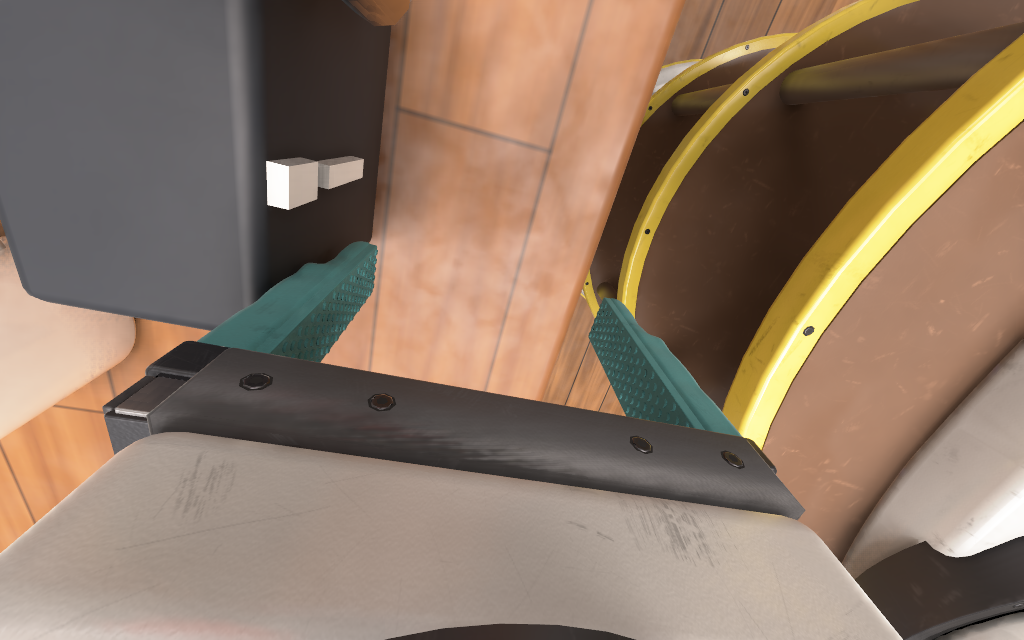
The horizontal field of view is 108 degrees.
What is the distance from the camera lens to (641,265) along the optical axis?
414 mm

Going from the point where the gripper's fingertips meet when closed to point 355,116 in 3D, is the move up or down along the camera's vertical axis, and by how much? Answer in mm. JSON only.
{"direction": "up", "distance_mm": 76}

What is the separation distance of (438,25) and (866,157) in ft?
1.42

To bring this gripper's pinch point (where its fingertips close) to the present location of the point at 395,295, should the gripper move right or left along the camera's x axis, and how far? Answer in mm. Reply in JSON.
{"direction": "left", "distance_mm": 69}

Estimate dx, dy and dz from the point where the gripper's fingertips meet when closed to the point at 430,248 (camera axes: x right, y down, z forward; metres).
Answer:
(-0.042, -0.034, 0.058)

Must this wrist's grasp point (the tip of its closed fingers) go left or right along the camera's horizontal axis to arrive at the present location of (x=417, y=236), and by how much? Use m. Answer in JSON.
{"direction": "left", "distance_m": 0.050}

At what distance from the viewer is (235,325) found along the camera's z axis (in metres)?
0.09

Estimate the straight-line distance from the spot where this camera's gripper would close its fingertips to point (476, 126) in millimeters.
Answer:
102

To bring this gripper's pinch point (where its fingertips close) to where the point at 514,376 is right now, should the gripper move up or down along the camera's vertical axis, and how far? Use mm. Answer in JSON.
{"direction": "down", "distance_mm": 57}

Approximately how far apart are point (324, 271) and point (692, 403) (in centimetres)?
12.9

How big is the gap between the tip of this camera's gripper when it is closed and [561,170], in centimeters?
9.7

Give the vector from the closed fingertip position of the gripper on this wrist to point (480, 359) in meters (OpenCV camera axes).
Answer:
(-0.013, 0.042, 0.097)

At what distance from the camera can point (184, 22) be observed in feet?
0.28

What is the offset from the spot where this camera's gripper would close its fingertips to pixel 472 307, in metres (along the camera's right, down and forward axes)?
(-0.017, 0.004, 0.078)

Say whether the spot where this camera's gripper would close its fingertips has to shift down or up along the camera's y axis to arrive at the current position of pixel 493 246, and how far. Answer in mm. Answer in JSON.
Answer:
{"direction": "up", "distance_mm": 35}

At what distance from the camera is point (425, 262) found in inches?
9.71

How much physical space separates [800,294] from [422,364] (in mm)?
240

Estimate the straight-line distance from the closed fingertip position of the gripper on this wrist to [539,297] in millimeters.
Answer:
83

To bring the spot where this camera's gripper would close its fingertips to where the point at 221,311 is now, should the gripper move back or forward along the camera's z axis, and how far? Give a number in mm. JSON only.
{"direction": "back", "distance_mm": 68}

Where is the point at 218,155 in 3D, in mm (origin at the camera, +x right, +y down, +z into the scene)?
(-77, -43, 97)
